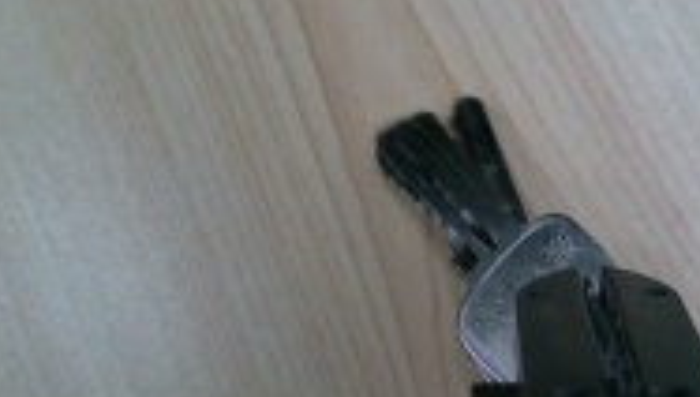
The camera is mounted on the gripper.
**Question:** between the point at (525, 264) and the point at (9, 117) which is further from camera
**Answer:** point at (9, 117)

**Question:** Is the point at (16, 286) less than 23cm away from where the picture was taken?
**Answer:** yep

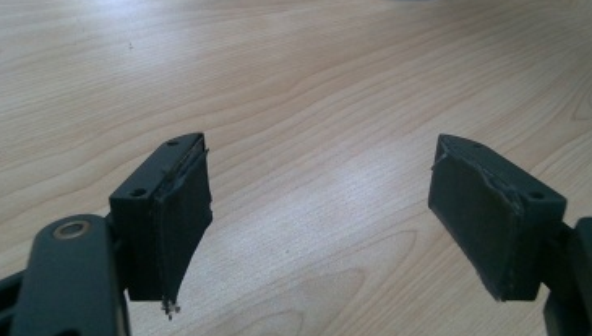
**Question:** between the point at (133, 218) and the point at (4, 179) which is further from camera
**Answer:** point at (4, 179)

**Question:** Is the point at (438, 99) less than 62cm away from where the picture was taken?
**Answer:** yep

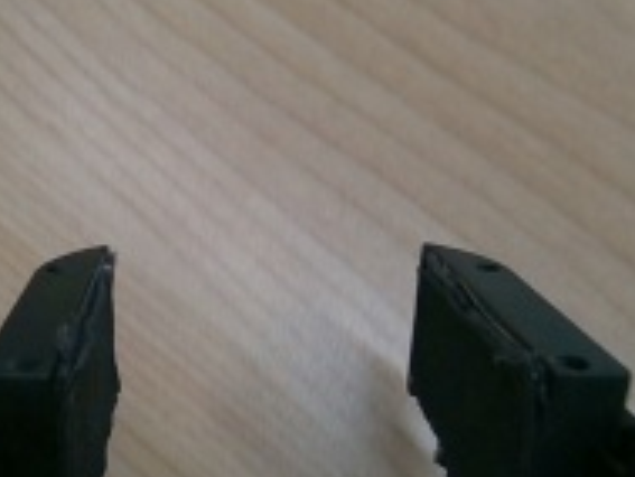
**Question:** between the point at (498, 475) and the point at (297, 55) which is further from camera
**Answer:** point at (297, 55)

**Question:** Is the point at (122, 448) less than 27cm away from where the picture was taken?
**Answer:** yep

